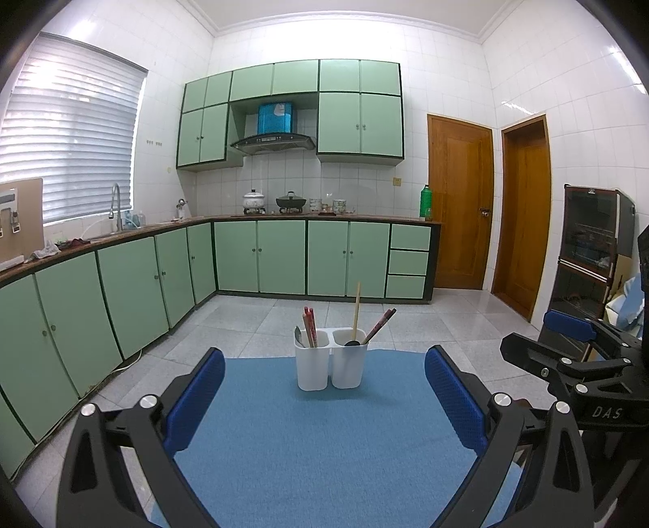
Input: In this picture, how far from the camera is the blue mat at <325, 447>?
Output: 0.36 m.
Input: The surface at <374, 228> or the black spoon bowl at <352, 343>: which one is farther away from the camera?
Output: The surface at <374, 228>.
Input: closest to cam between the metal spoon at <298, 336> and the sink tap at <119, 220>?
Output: The metal spoon.
